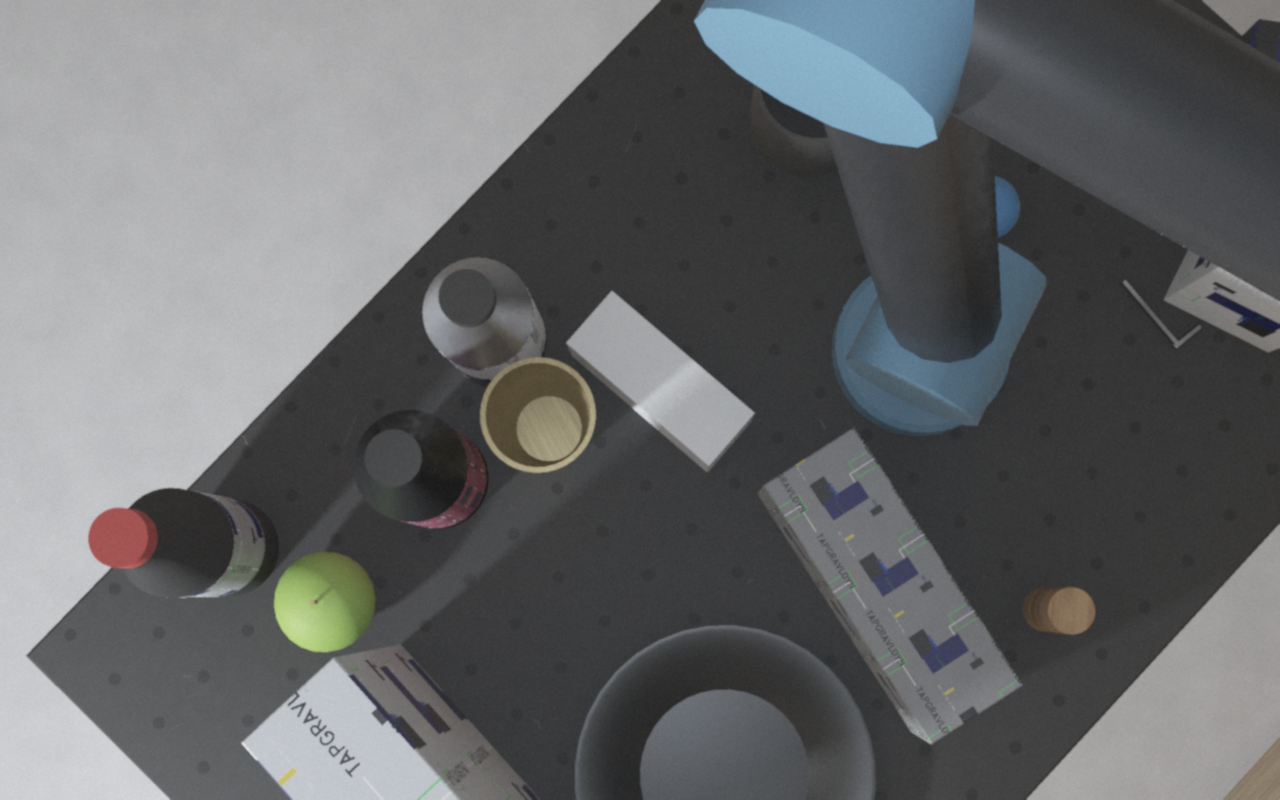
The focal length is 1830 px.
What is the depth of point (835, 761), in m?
1.108
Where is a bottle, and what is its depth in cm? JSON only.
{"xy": [420, 470], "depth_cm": 96.2}
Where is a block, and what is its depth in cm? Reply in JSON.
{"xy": [659, 381], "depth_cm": 108.2}
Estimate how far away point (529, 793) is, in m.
1.103
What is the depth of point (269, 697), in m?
1.130
